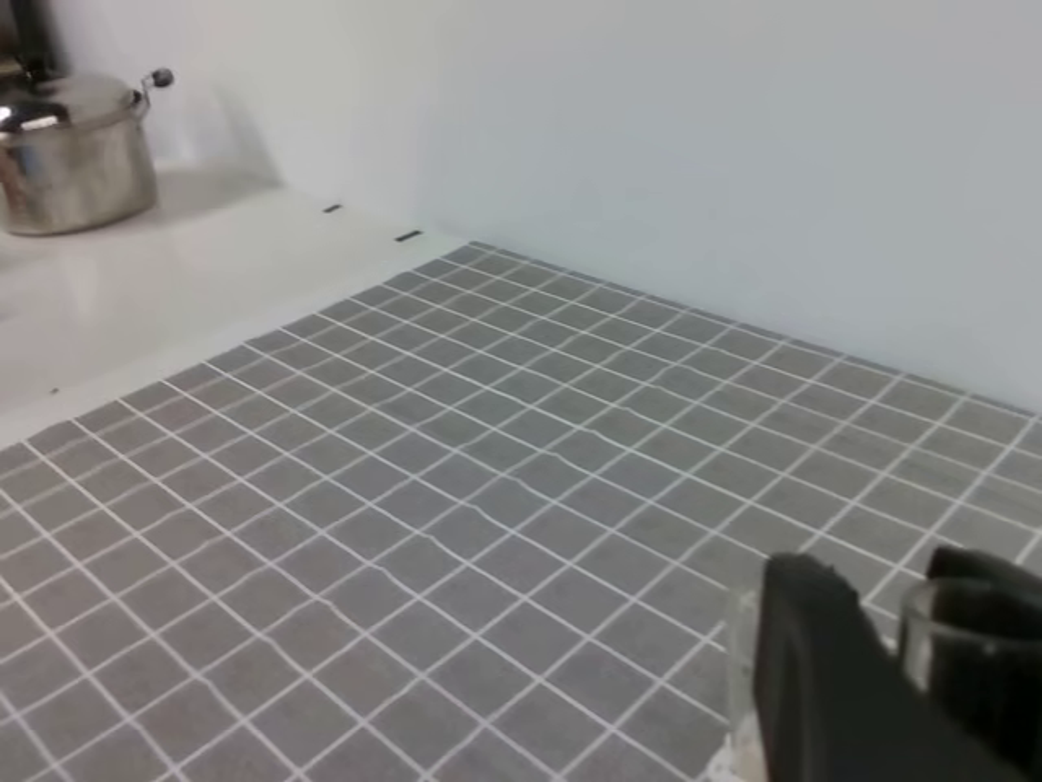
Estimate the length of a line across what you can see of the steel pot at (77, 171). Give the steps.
True size ≈ 19.1 cm
Edge pixels: (86, 75), (86, 228)
Size in pixels = 228 − 75 = 153 px
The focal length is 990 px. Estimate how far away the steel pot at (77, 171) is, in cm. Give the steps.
Depth = focal length × true size / size in pixels = 990 × 19.1 / 153 = 123.6 cm
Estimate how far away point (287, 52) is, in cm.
114.4
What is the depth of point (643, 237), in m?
0.880
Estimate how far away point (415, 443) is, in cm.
70.6
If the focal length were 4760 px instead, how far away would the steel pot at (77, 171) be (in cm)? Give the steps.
Depth = focal length × true size / size in pixels = 4760 × 19.1 / 153 = 594.2 cm
